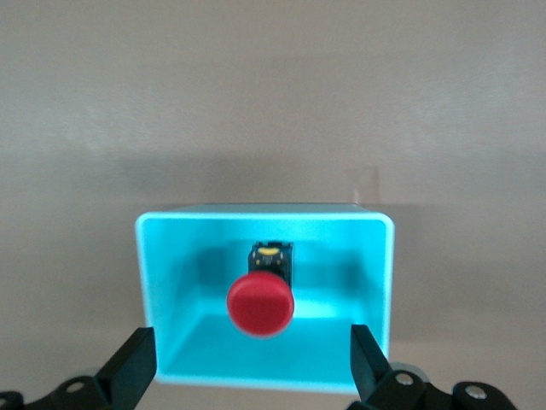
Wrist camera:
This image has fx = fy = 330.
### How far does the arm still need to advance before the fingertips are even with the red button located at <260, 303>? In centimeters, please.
I'd say 1.8 cm.

